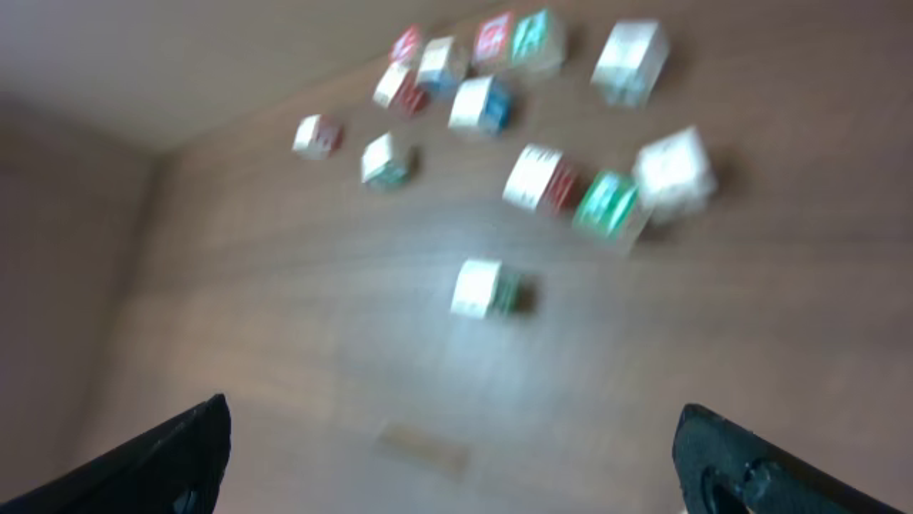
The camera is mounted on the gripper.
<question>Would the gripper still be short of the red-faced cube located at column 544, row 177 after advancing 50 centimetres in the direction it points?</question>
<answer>no</answer>
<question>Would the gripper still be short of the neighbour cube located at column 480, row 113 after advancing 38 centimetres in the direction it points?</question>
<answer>no</answer>
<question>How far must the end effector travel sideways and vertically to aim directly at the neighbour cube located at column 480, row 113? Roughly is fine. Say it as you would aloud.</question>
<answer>right two centimetres and up two centimetres</answer>
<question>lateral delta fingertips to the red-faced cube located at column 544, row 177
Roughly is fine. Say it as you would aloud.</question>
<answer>right six centimetres</answer>
